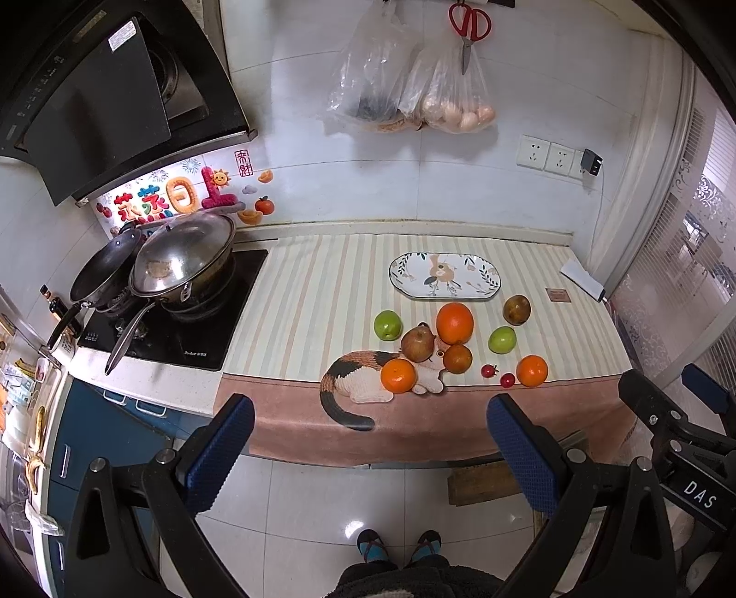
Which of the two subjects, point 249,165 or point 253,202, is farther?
point 253,202

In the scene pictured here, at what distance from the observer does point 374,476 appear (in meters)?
1.021

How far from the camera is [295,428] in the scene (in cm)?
46.0

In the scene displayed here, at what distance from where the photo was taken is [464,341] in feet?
1.734

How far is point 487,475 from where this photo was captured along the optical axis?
2.711 feet

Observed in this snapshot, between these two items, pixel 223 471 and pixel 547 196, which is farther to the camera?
pixel 547 196

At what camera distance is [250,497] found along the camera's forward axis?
3.105 feet

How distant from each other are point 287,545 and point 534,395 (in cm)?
112.2

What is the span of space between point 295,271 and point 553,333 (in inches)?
26.27

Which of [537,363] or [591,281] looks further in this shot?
[591,281]

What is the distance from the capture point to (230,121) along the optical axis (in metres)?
0.485

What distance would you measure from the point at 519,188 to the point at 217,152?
2.771ft

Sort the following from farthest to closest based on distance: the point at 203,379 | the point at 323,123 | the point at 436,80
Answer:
1. the point at 323,123
2. the point at 203,379
3. the point at 436,80

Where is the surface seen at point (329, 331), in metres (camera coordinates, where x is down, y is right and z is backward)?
(0.069, -0.081, -0.595)

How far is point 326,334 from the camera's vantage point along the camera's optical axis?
0.591m

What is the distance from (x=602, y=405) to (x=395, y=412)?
46.5 cm

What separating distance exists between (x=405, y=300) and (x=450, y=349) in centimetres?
18.2

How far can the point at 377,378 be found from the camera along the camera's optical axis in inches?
20.29

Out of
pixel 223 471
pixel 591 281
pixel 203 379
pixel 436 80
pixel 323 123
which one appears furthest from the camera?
pixel 591 281

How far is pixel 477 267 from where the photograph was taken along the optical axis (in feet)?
2.274

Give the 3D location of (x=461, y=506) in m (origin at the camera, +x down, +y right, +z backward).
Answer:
(0.863, 0.394, -0.898)

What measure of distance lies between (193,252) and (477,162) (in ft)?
2.376

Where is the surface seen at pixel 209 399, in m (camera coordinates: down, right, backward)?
(0.202, -0.328, -0.489)
